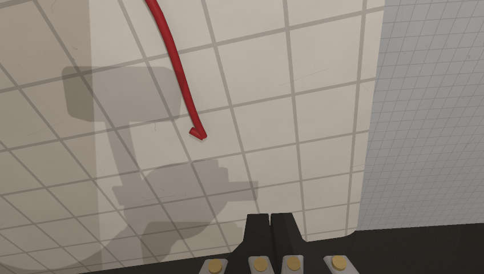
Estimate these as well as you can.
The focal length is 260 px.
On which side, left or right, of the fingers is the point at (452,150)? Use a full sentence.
For alignment with the point at (452,150), the direction of travel is right.
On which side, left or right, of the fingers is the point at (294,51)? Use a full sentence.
For alignment with the point at (294,51), the direction of travel is right.
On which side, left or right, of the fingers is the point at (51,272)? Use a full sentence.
For alignment with the point at (51,272), the direction of travel is left.
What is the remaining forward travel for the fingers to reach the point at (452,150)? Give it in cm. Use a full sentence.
In the gripper's forward direction, the gap from the tips to the point at (452,150) measures 10.1 cm.
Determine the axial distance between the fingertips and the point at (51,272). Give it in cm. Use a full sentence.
To be level with the point at (51,272), the gripper must still advance 9.5 cm.
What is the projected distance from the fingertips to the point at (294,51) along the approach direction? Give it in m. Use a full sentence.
Along where the gripper points, the separation between its tips and the point at (294,51) is 0.096 m.
